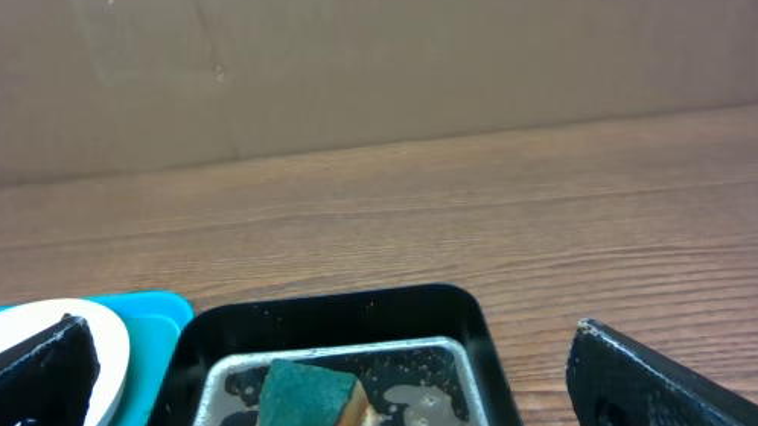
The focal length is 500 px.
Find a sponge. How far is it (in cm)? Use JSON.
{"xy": [314, 403], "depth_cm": 26.0}
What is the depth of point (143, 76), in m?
0.591
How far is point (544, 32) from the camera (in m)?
0.547
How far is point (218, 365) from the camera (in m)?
0.328
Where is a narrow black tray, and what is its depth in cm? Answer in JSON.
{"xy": [422, 311], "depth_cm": 31.7}
